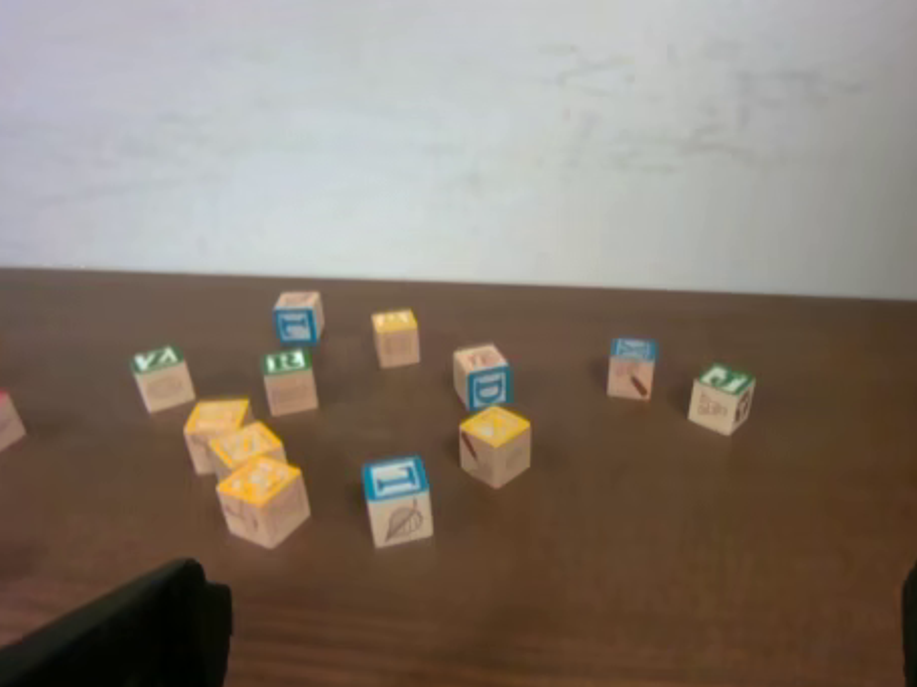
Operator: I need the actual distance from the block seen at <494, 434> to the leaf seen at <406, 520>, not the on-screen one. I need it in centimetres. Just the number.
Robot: 6.8
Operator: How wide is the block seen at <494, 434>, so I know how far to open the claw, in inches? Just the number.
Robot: 1.5
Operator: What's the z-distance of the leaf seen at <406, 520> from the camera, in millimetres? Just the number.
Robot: 330
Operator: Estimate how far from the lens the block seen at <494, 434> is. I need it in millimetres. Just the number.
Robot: 365
